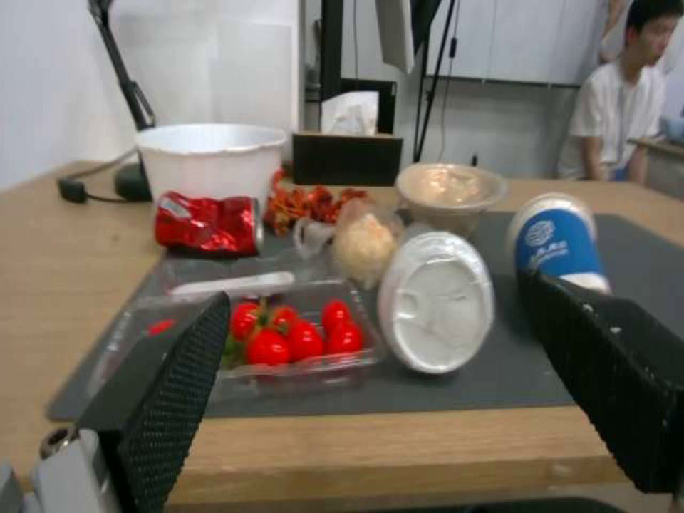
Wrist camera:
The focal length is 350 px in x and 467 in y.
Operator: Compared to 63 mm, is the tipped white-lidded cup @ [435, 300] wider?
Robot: Yes
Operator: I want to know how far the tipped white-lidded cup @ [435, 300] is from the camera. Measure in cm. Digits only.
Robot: 25.3
